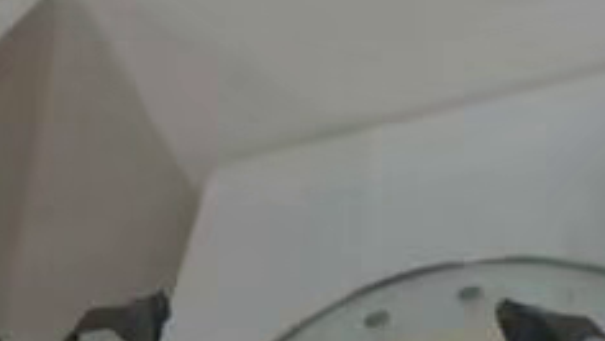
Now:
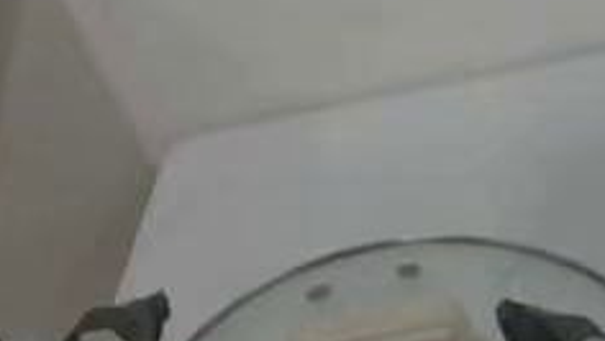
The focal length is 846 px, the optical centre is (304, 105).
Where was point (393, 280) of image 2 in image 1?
[454, 304]
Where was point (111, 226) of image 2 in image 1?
[154, 256]
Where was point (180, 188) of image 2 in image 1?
[225, 214]
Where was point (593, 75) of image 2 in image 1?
out of view
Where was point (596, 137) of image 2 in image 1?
out of view
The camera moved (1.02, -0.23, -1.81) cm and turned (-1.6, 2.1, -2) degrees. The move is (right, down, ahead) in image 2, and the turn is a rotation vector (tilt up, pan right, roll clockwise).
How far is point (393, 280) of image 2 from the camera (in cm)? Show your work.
In image 1: (454, 304)
Lens distortion: small
With the camera's turn undone = (454, 304) rotated by (1.6, -2.1, 2) degrees = (415, 283)
Parallax in x = 415 - 393 = 22 px
Pixels from centre = 415 - 304 = 111 px
Depth = (focal length × move right - pixels from centre × move ahead) / parallax = (846 × 1.02 - 111 × (-1.81)) / 22 = (862.92 - (-200.91)) / 22 = 1063.83 / 22 = 48.4 cm
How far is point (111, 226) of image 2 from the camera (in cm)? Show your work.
In image 1: (154, 256)
Lens distortion: small
With the camera's turn undone = (154, 256) rotated by (1.6, -2.1, 2) degrees = (118, 227)
Parallax in x = 118 - 111 = 7 px, too small to triangulate
Depth ≈ 79.5 cm
